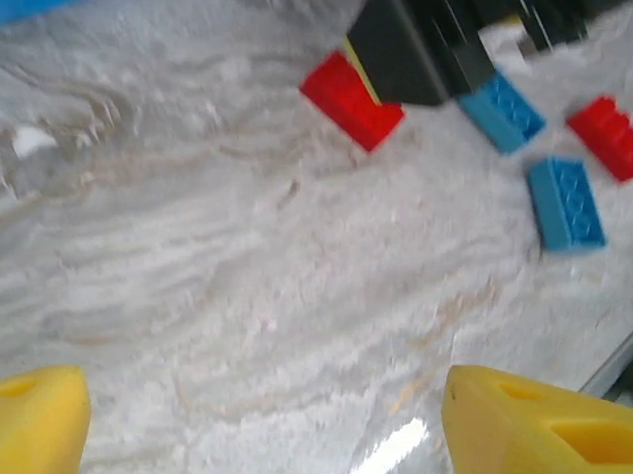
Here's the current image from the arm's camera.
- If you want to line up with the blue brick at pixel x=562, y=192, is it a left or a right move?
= right
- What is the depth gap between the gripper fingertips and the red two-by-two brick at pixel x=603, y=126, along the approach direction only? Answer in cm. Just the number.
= 30.5
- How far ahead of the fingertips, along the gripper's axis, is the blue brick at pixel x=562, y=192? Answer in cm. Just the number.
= 25.1
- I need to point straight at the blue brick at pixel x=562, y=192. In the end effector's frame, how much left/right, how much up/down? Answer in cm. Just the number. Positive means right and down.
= 20.2, 7.5
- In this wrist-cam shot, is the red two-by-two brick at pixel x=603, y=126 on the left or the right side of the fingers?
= right
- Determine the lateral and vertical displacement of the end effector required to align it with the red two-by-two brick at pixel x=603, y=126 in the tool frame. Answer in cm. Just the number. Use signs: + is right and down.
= 25.3, 4.5
